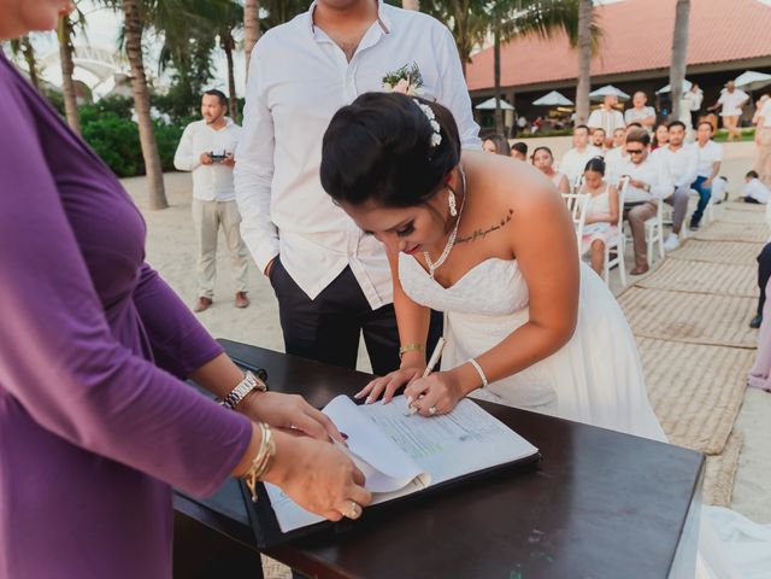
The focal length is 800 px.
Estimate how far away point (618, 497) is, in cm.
120.0
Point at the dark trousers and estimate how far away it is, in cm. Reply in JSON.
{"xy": [339, 322], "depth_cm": 193.2}
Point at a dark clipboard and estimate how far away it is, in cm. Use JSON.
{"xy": [370, 513], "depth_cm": 118.1}
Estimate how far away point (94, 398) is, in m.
0.898
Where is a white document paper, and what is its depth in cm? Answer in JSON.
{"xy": [410, 449], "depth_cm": 131.7}
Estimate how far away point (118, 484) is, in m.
1.010
